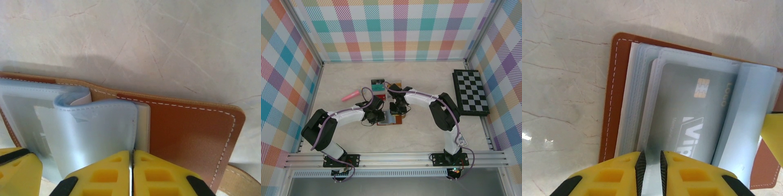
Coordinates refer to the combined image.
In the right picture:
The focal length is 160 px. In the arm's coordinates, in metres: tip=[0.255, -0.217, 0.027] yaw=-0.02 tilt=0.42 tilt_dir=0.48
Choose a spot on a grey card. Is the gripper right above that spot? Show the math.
Grey card: pixel (693, 118)
Spot straight below the gripper: (651, 158)
Gap right in the image ≈ 0.028 m
Gap up in the image ≈ 0.022 m
Image right, in the arm's axes = (cos(yaw), sin(yaw)) = (cos(-0.02), sin(-0.02)) = (1.000, -0.020)
Image up, in the arm's axes = (-sin(yaw), cos(yaw)) = (0.020, 1.000)
Move = gap right × image right + gap up × image up = 0.028 × (1.000, -0.020) + 0.022 × (0.020, 1.000) = (0.028, 0.021) m
New position = tip + move = (0.255, -0.217) + (0.028, 0.021) = (0.283, -0.196) m
Length of the move = √(0.028² + 0.021²) = 0.035 m
Lined up (within 0.02 m)? 0.035 ≥ 0.02, so no
